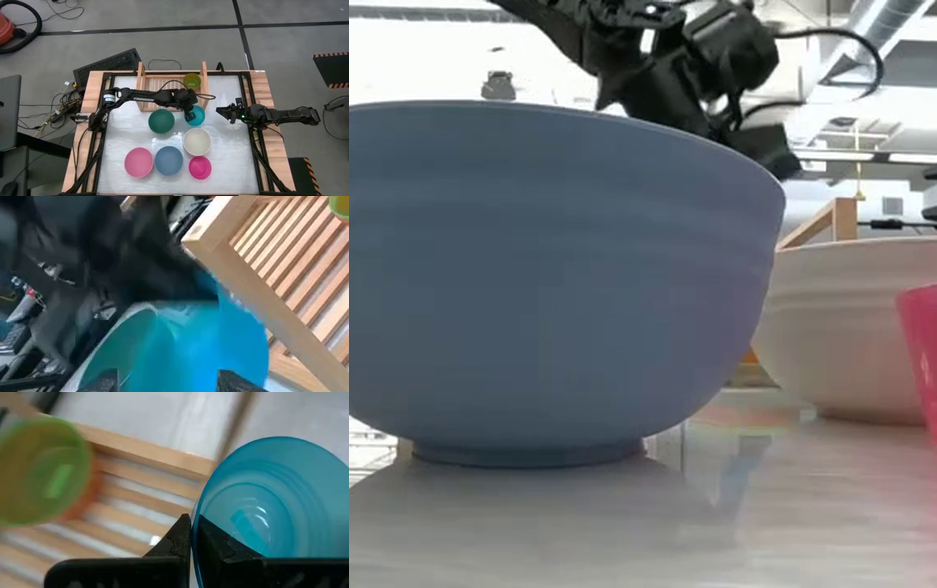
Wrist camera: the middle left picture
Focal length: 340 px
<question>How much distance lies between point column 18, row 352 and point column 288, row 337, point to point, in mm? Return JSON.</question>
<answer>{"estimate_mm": 1100}</answer>
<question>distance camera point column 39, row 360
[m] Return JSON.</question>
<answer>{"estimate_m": 1.045}</answer>
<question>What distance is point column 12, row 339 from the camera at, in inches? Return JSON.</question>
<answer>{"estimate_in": 49.2}</answer>
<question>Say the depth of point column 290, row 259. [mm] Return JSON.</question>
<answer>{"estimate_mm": 391}</answer>
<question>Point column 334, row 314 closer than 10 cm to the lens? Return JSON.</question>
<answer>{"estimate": false}</answer>
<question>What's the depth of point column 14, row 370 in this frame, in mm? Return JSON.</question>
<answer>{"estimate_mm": 981}</answer>
